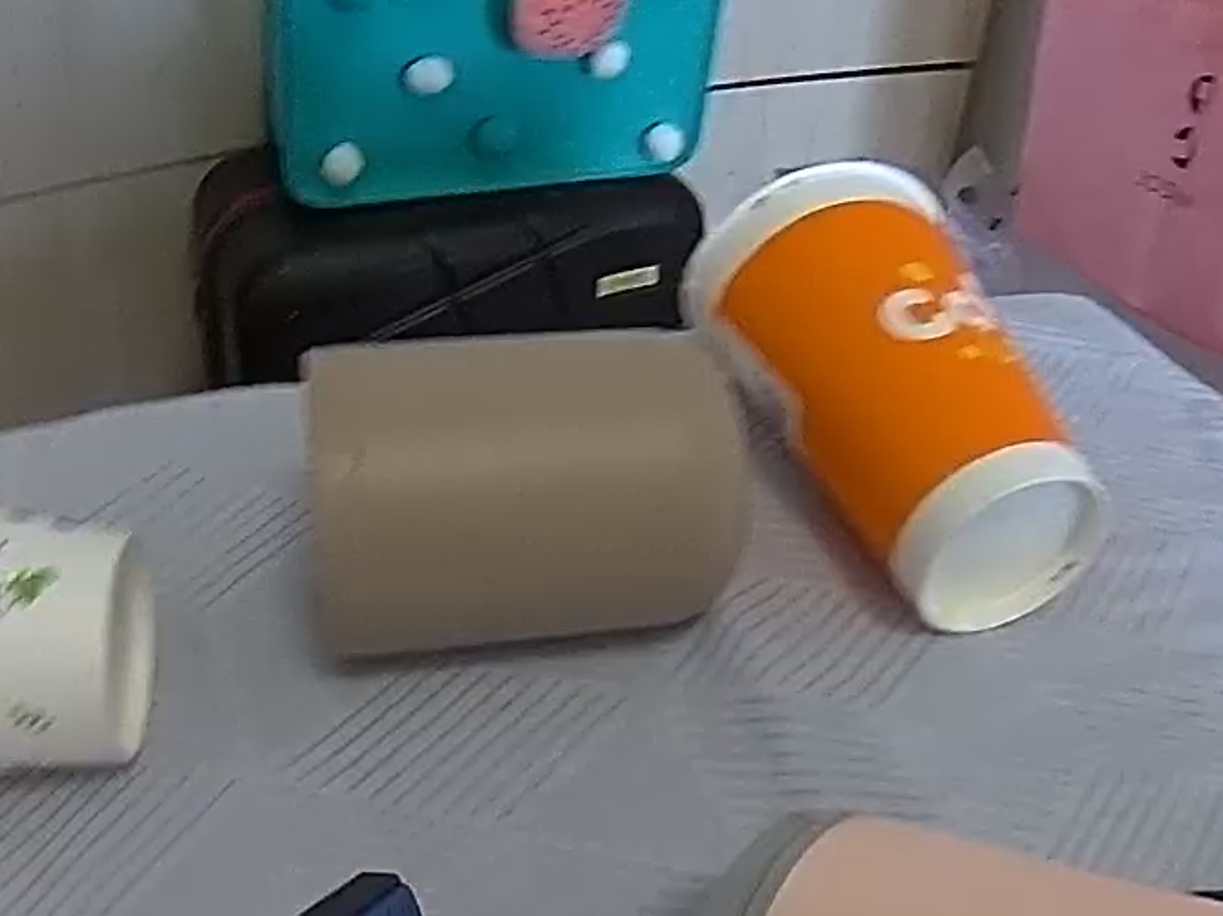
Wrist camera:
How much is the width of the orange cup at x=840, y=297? about 6.7 cm
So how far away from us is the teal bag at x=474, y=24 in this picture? about 76.5 cm
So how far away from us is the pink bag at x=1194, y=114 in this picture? about 97.5 cm
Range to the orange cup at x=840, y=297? about 38.2 cm
